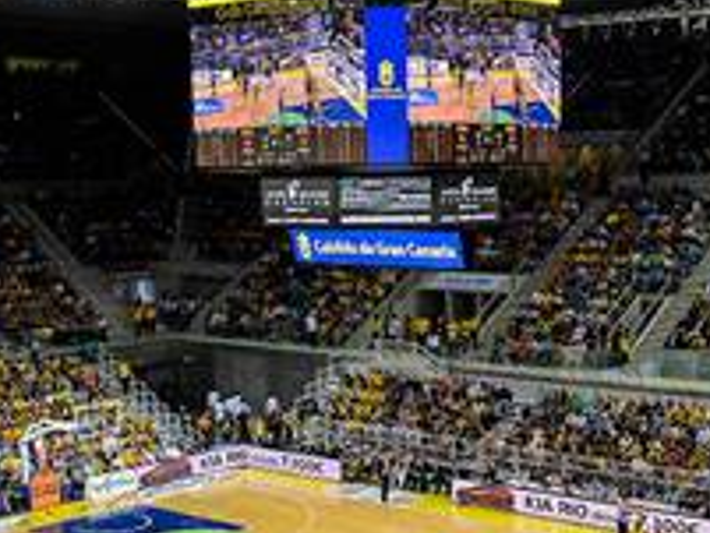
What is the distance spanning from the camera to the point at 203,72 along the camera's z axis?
87.0ft

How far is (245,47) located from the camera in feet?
84.1

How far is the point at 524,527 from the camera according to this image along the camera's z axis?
29.9 meters

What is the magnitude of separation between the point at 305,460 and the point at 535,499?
6.97 meters

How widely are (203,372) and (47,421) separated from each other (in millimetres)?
8088

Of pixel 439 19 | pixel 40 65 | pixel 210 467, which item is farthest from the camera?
pixel 40 65

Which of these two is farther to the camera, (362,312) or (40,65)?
(40,65)

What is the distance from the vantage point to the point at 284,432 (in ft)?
123

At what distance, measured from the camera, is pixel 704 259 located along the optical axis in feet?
124

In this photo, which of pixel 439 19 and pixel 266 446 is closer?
pixel 439 19

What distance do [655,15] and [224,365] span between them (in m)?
17.6

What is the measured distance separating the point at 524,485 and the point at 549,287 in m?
9.40

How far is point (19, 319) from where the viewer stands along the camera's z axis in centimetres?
4251

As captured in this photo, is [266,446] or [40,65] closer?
[266,446]

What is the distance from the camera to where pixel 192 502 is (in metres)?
33.3

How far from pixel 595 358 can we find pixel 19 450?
13798 mm

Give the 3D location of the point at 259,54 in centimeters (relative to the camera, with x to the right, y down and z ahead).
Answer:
(-161, -360, 2540)

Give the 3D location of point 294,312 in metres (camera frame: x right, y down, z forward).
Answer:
(-1.76, 1.37, 43.18)

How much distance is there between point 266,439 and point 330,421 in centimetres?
183

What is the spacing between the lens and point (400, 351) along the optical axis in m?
39.6

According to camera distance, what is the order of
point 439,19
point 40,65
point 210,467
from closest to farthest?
point 439,19, point 210,467, point 40,65

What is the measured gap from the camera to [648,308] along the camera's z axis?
36929mm

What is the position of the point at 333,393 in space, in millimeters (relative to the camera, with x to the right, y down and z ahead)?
(-547, 3345, 38207)
